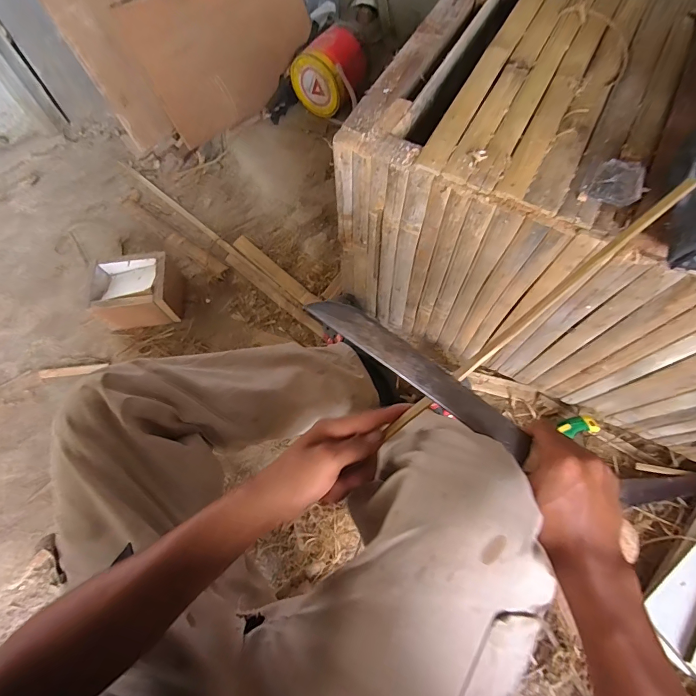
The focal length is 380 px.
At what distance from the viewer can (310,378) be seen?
652 millimetres

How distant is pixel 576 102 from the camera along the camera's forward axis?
48.2 centimetres

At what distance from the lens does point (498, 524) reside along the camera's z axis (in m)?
0.252

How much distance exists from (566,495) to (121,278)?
888 mm

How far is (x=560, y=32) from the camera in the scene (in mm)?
535

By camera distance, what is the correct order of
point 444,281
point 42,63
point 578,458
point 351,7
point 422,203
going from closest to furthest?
point 578,458, point 422,203, point 444,281, point 42,63, point 351,7

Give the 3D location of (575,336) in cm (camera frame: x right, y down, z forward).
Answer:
(33.9, -1.7, 57.2)

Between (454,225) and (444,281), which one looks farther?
(444,281)

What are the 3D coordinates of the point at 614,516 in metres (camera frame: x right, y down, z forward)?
(0.219, 0.138, 0.315)

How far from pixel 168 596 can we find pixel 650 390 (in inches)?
27.05

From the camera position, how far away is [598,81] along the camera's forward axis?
0.495 meters

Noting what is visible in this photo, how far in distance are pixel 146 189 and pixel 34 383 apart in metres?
0.545

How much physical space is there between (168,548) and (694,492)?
0.880 m

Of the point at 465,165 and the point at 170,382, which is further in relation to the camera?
the point at 170,382

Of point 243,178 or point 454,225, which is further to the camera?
point 243,178

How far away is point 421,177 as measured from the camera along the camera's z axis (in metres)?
0.460

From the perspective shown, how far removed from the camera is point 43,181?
1.038 meters

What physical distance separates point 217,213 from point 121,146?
35.9 centimetres

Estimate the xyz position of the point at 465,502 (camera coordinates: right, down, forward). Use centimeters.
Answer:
(7.9, 10.3, 25.7)

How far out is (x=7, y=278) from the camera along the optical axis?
916 millimetres

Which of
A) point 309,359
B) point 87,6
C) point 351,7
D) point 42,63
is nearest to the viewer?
point 309,359

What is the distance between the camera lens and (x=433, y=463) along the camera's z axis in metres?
0.283

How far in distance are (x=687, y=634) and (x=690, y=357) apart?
1.528ft
